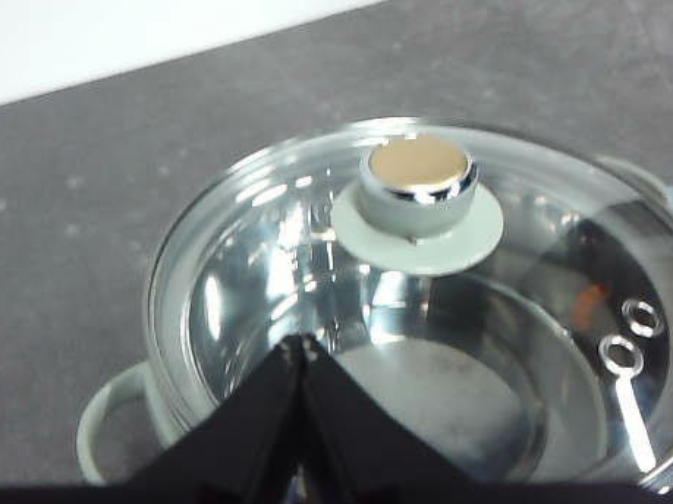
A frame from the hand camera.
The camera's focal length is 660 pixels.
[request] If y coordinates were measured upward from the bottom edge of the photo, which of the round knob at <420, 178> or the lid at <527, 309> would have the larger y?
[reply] the round knob
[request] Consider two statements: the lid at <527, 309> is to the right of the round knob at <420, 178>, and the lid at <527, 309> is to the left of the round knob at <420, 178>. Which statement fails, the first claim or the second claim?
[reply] the second claim
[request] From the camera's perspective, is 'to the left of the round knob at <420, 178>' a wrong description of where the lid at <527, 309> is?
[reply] yes
